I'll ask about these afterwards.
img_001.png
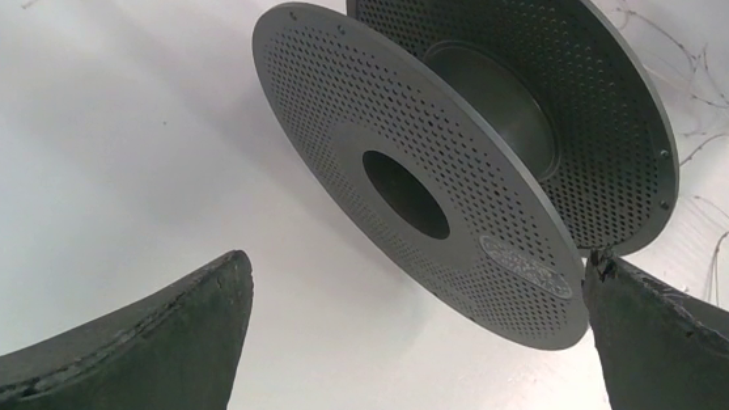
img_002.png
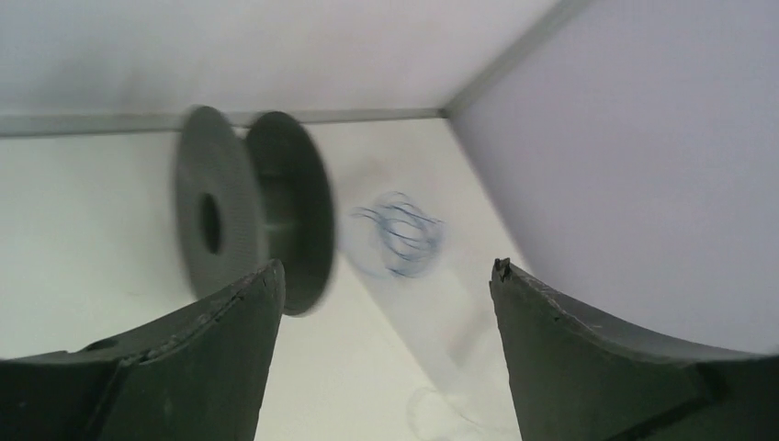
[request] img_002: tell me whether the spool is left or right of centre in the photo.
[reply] left
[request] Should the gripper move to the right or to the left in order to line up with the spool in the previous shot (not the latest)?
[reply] right
